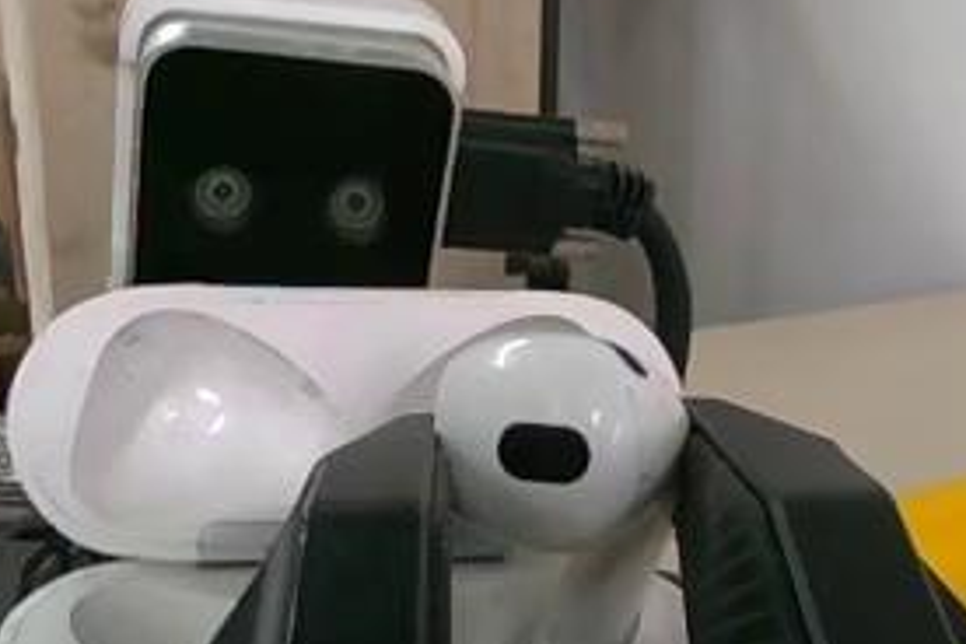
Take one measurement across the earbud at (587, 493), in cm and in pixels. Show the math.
Real size ~ 1.4 cm
Endpoints: (475, 527), (673, 469)
Size in the image = sqrt((673 - 475)**2 + (527 - 469)**2) = 206 px
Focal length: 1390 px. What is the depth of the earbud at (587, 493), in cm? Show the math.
Depth = focal length * real size / size in the image = 1390 * 1.4 / 206 = 9.4 cm
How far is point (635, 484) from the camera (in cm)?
9.4
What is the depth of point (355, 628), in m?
0.068
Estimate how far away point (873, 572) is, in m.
0.072
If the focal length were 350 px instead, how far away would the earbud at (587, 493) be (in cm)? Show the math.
Depth = focal length * real size / size in the image = 350 * 1.4 / 206 = 2.4 cm
